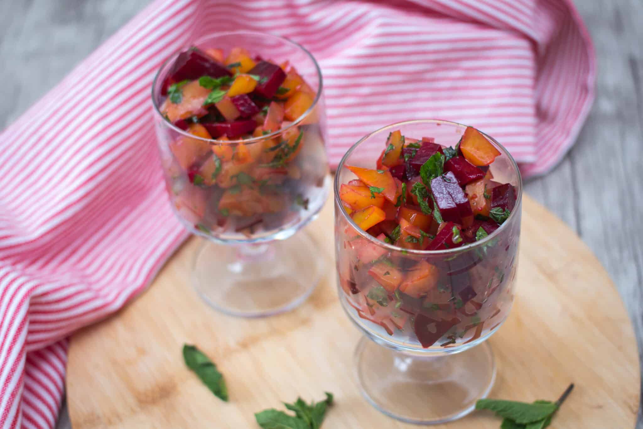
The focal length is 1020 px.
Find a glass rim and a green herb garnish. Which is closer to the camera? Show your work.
Glass rim: pixel (413, 250), depth ≈ 42.7 cm
Green herb garnish: pixel (205, 371), depth ≈ 54.3 cm
Comparison: 42.7 < 54.3
Closer to the camera: glass rim
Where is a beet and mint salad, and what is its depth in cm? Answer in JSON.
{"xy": [428, 240], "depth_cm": 44.5}
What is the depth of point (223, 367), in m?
0.549
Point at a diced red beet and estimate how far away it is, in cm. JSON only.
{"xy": [193, 68], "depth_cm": 53.3}
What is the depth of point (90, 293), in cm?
57.3
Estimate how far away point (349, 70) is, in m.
0.653
